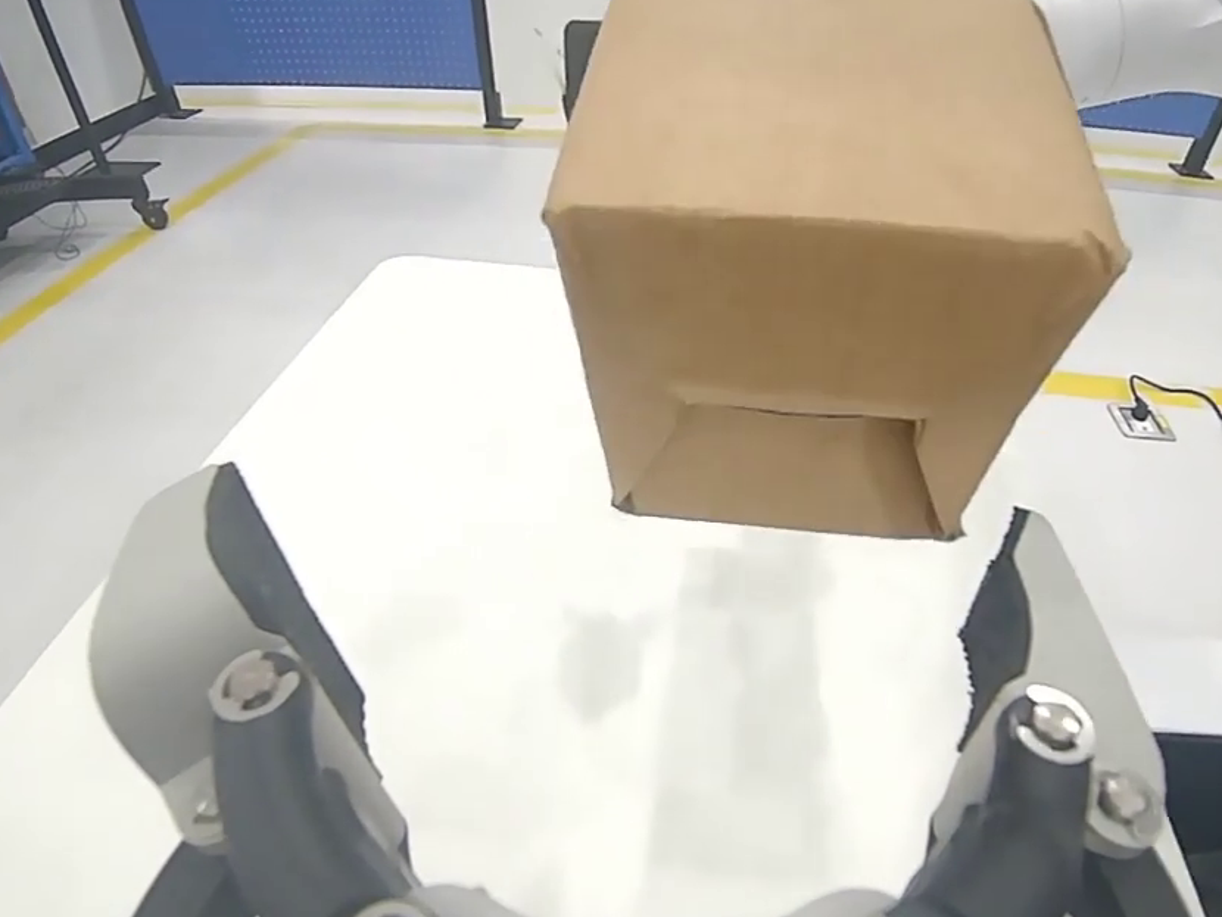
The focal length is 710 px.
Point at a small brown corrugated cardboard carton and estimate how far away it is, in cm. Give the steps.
Pixel: (832, 224)
Endpoints: (556, 249), (1126, 256)
Apparent size = sqrt((1126 - 556)**2 + (256 - 249)**2) = 570 px
Actual size ~ 8.0 cm
Distance from the camera = focal length * actual size / apparent size = 710 * 8.0 / 570 = 10.0 cm
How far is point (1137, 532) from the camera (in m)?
1.333
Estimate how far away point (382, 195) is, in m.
2.415
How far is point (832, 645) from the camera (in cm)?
40.7
